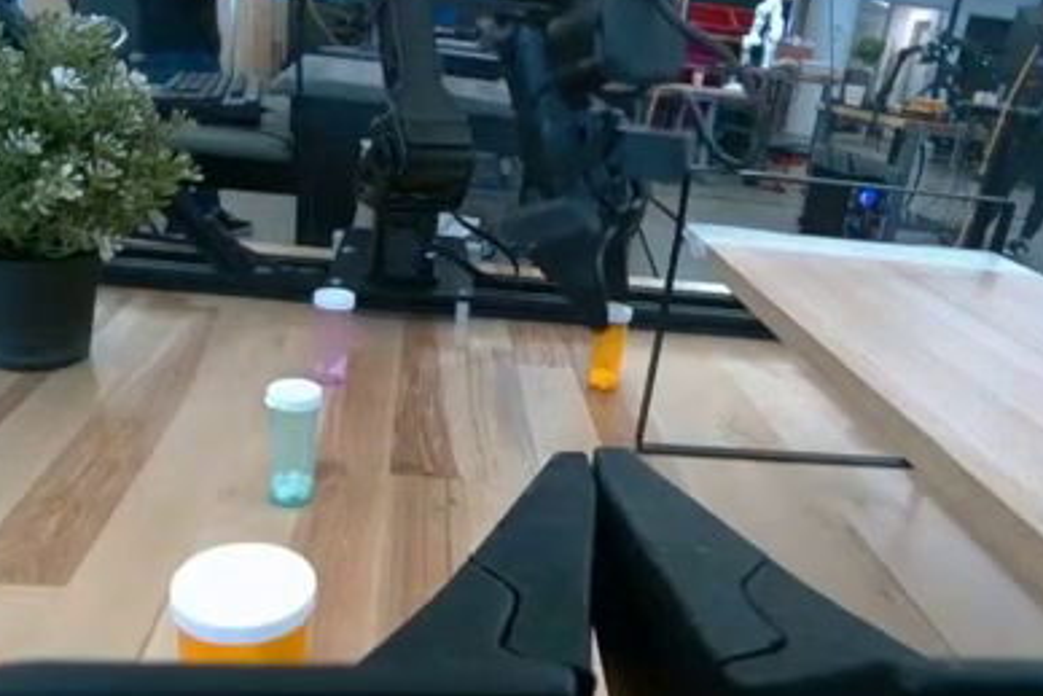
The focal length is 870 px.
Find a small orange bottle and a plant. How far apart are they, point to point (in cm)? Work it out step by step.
Small orange bottle: at (243, 589), depth ≈ 27.3 cm
Plant: at (9, 157), depth ≈ 47.5 cm
Difference across the image ≈ 26.3 cm
Depth difference = 47.5 − 27.3 = 20.2 cm
Total distance = √(difference across the image² + depth difference²) = √(26.3² + 20.2²) = 33.2 cm
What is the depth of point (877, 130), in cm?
413.5
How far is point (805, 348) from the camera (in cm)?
33.8
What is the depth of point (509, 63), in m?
0.572
